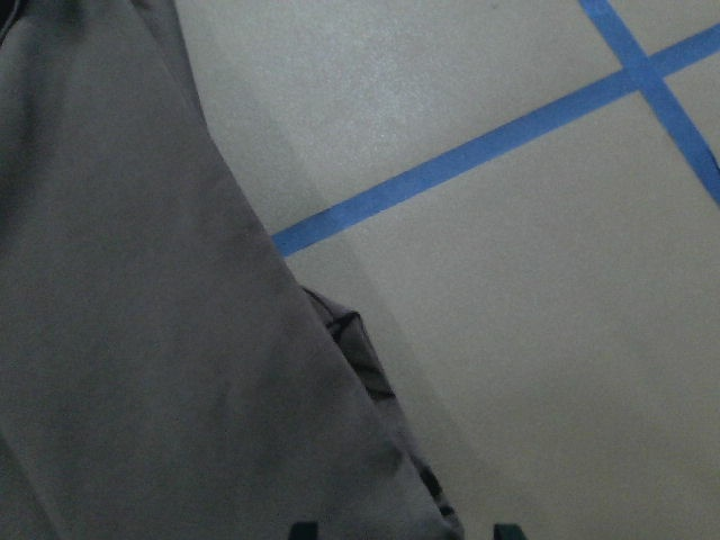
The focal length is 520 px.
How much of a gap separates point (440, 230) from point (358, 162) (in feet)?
0.13

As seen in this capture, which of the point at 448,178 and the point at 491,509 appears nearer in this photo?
the point at 491,509

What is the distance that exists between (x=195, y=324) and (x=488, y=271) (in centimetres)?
10.5

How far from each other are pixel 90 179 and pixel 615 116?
0.20 metres

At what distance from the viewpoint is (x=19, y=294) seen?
7.55 inches

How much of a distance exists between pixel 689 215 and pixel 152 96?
0.672 feet

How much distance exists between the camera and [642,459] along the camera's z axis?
0.17 m

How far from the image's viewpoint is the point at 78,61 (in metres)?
0.21

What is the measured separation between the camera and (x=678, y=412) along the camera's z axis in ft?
0.55

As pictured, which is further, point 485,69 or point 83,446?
point 485,69

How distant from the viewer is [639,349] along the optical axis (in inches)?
6.83

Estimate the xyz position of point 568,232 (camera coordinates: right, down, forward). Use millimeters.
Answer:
(73, -13, 184)

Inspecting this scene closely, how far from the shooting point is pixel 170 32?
213 mm

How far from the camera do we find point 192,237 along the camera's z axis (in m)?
0.19

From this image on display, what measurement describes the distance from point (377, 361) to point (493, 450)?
47 mm

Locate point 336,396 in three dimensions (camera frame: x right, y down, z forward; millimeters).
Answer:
(-8, 43, 174)

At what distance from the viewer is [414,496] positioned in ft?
0.54

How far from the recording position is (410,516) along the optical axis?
0.539ft

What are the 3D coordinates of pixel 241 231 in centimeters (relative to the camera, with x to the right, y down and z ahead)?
(-4.4, -1.4, 19.0)

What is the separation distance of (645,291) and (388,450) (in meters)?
0.10
